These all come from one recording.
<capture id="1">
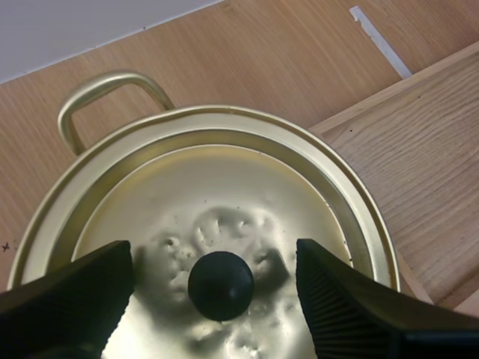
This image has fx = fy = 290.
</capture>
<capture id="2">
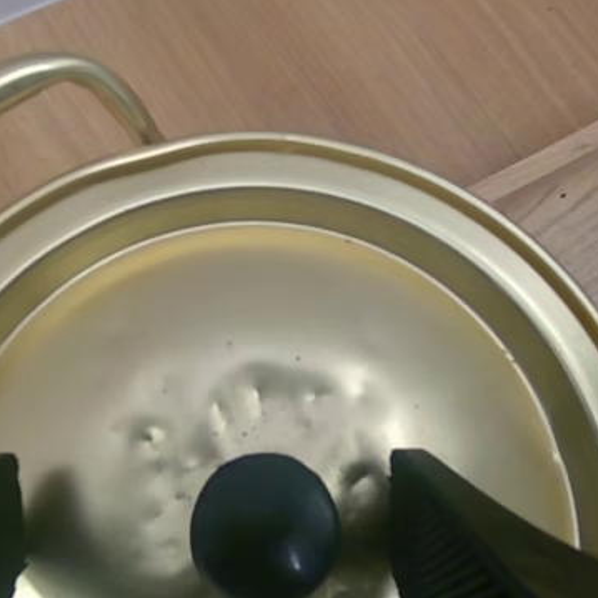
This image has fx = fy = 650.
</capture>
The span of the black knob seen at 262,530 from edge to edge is 24mm.
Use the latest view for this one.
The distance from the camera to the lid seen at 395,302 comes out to 146mm.
